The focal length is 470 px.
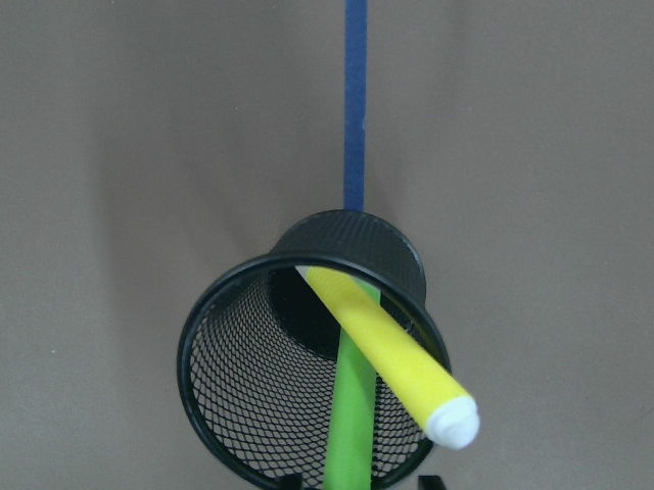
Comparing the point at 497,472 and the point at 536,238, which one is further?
the point at 497,472

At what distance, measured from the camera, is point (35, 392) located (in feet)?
0.970

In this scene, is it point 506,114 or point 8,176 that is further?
point 8,176

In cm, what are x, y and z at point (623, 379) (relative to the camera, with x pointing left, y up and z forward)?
(-14.7, -6.6, 23.4)

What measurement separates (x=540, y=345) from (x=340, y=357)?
115 millimetres

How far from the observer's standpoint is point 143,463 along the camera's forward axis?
0.296 meters

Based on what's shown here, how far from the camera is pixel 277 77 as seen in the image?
0.737 feet

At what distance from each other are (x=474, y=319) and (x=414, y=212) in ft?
0.204

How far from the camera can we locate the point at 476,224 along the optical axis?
227 mm

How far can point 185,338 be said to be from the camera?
15.8 centimetres

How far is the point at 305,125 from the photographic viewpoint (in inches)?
8.98

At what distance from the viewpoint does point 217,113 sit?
0.234m

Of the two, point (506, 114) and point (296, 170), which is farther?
point (296, 170)

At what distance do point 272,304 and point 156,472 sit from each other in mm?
144

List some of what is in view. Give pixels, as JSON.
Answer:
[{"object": "cup", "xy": [220, 409]}]

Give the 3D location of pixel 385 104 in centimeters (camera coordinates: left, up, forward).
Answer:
(-2.7, 6.6, 22.0)

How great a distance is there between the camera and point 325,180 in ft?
0.765

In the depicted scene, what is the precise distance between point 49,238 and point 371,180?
183 millimetres
